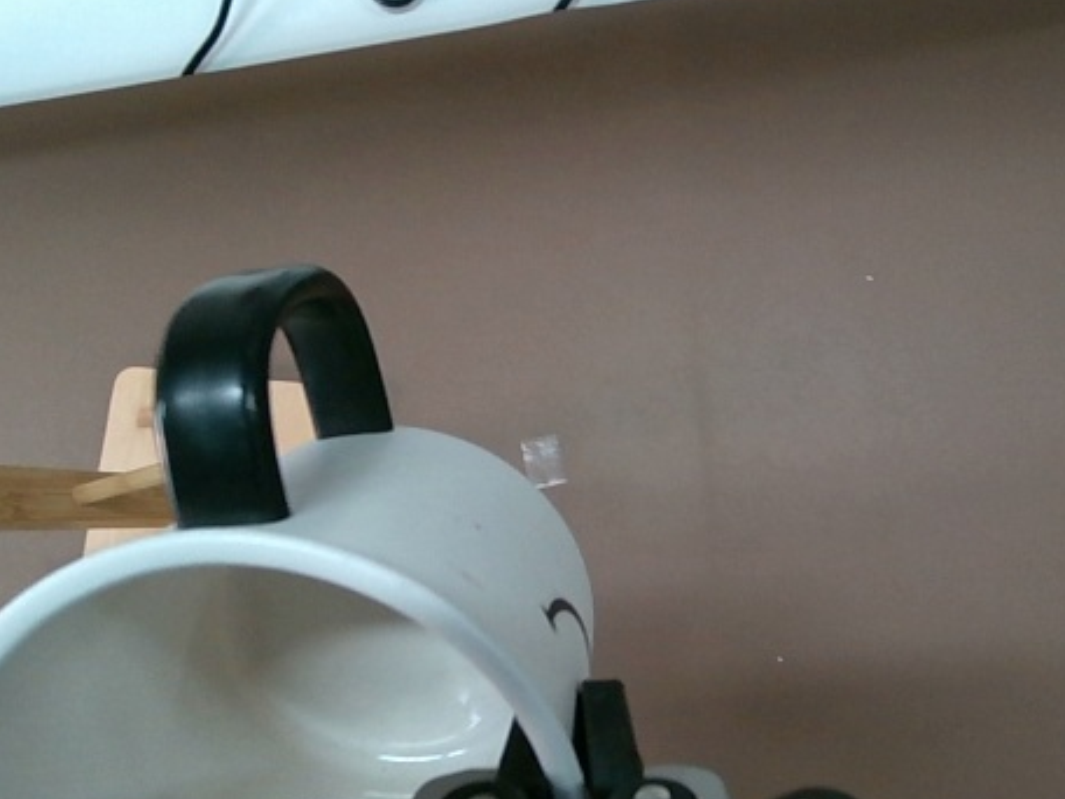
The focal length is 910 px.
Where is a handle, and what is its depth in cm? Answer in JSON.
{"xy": [213, 410], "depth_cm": 12.5}
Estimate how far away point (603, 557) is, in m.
0.519
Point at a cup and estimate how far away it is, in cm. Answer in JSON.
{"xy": [358, 662], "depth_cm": 20.7}
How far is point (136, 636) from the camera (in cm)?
16.3
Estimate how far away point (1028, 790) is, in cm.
47.0
